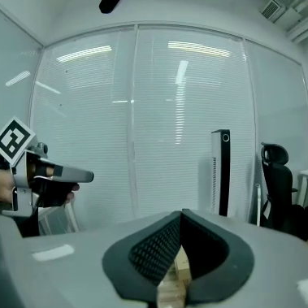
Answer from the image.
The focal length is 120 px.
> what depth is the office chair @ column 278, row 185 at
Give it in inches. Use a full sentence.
From the lens, the office chair @ column 278, row 185 is about 23.1 in away.
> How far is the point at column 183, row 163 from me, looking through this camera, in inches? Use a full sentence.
From the lens, the point at column 183, row 163 is about 39.6 in away.
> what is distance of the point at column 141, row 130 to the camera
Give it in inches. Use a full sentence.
The distance between the camera and the point at column 141, row 130 comes out to 39.5 in.
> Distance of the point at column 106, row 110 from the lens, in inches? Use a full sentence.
The point at column 106, row 110 appears at a camera distance of 39.6 in.
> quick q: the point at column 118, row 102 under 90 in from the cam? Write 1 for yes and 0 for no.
1
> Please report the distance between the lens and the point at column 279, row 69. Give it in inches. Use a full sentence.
The point at column 279, row 69 is at a depth of 31.8 in.
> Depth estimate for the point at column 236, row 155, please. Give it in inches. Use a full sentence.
Relative to the camera, the point at column 236, row 155 sits at a depth of 37.9 in.
